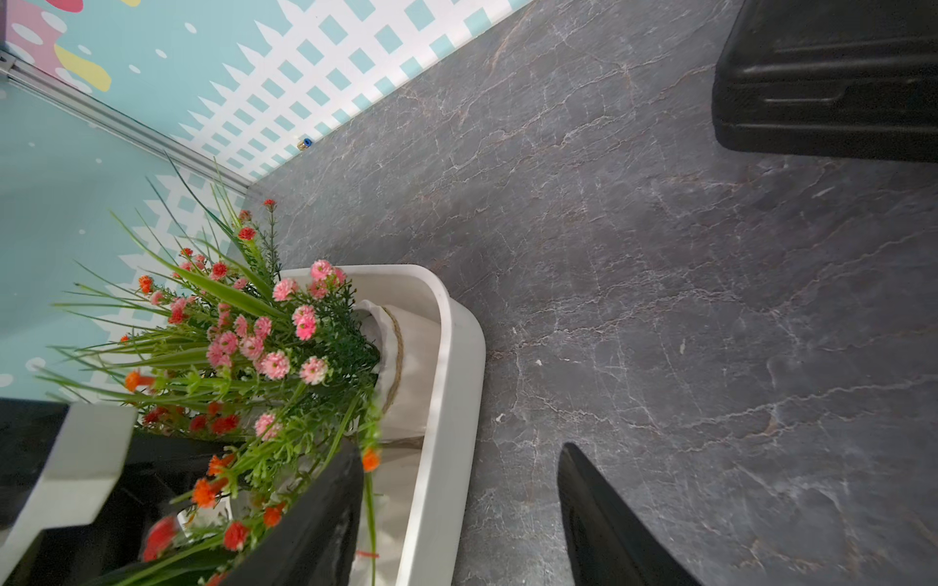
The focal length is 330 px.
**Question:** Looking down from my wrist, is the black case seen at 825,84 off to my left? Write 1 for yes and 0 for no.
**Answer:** 0

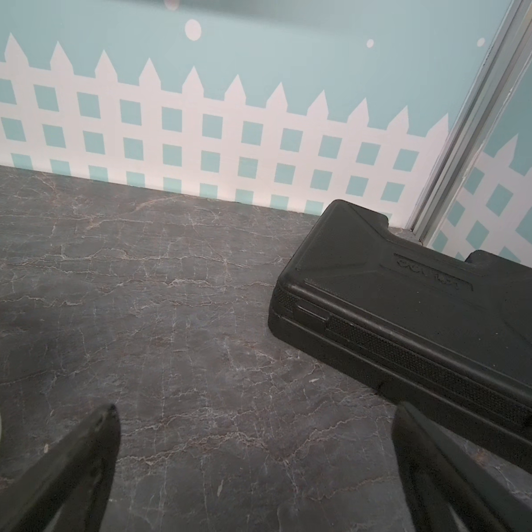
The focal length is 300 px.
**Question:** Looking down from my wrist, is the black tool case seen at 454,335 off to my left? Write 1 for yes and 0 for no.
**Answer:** 0

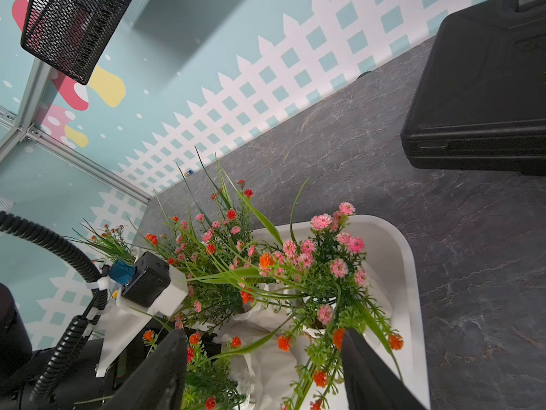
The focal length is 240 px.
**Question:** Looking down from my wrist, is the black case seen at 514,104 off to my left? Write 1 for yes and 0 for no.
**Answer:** 0

